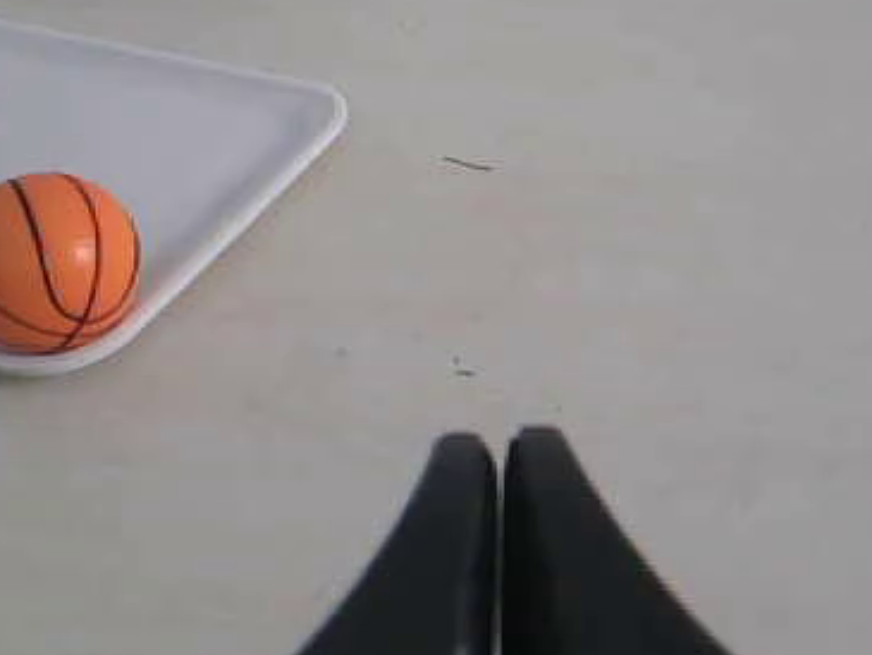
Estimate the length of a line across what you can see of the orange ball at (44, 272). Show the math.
Real size ≈ 5.8 cm
Edges: (44, 175), (44, 354)
Size in pixels = 354 − 175 = 179 px
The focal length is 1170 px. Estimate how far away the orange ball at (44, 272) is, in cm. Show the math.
Depth = focal length × real size / size in pixels = 1170 × 5.8 / 179 = 37.9 cm
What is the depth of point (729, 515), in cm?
33.5
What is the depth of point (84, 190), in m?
0.385
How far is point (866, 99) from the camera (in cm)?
51.7
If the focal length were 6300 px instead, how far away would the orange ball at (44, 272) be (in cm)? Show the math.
Depth = focal length × real size / size in pixels = 6300 × 5.8 / 179 = 204.1 cm
